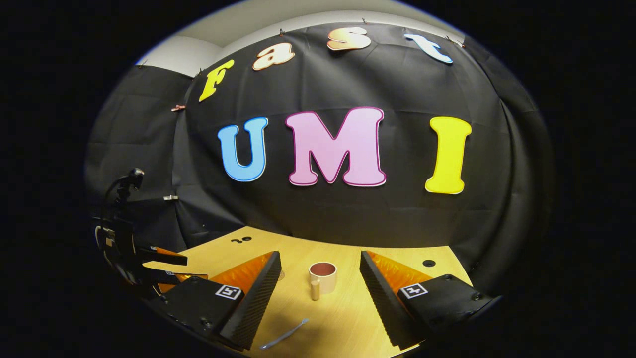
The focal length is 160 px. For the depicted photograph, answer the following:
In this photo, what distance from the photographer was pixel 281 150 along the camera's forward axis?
1.955 feet

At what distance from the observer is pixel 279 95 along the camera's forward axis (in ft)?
1.788

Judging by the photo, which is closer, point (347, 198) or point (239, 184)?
point (347, 198)

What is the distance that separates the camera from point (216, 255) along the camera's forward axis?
0.520 meters

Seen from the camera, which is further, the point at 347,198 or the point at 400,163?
the point at 347,198

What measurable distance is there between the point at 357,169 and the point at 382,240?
0.348 metres

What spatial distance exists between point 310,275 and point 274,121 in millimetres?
612

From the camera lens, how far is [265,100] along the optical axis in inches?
22.27

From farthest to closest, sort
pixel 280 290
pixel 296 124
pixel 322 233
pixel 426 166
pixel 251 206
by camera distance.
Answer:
pixel 251 206, pixel 322 233, pixel 296 124, pixel 426 166, pixel 280 290

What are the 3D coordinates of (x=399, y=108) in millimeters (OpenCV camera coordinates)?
(273, -293, 439)

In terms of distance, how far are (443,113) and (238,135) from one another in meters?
0.854

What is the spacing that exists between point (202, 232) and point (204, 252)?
0.401m

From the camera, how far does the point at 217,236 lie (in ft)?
2.743

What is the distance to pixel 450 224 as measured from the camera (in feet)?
1.528

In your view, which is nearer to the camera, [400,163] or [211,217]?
[400,163]

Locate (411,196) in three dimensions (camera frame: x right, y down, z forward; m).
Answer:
(0.325, 0.052, 0.497)

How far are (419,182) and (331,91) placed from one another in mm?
485

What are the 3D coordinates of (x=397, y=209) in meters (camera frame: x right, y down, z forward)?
(0.284, 0.104, 0.523)

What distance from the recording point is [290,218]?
2.303ft

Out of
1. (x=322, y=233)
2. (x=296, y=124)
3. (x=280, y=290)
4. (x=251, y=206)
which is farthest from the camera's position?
(x=251, y=206)

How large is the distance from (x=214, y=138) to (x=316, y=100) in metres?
0.560

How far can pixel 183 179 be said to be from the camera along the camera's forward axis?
0.733 meters

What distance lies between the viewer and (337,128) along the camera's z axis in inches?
20.37
